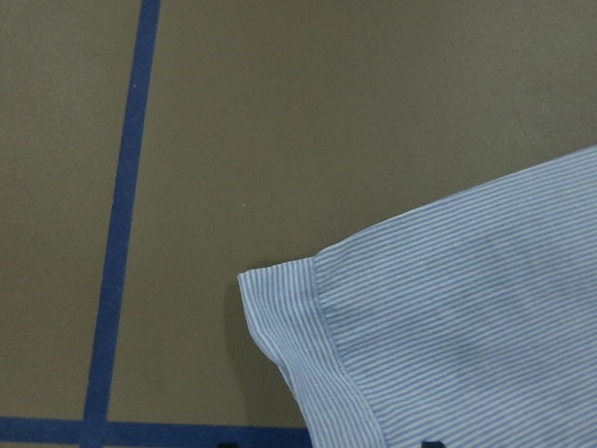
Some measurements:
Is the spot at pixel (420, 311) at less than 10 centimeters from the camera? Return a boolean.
False

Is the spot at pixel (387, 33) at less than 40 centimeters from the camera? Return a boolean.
True

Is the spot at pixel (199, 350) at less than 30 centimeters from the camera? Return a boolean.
True

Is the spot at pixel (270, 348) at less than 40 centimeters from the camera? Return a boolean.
True

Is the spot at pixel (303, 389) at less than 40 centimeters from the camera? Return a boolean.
True

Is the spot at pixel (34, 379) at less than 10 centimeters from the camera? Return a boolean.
False

